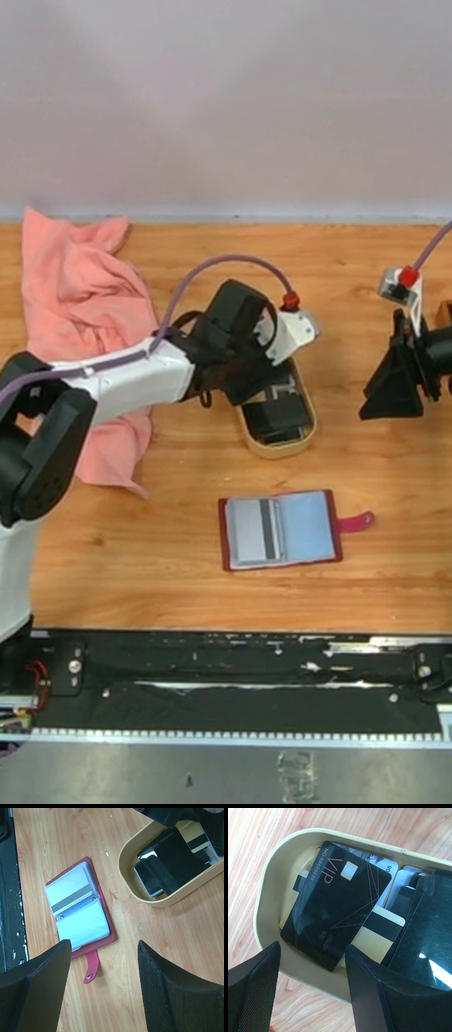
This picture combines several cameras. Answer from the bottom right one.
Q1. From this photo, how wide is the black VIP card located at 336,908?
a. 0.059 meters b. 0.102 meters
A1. a.

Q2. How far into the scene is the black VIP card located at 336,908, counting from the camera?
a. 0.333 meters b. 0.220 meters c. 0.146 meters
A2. c.

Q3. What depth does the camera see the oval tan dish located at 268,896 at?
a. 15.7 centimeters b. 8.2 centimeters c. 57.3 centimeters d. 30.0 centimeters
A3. a.

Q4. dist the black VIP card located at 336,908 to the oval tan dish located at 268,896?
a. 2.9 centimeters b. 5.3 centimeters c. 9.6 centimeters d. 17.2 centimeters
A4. b.

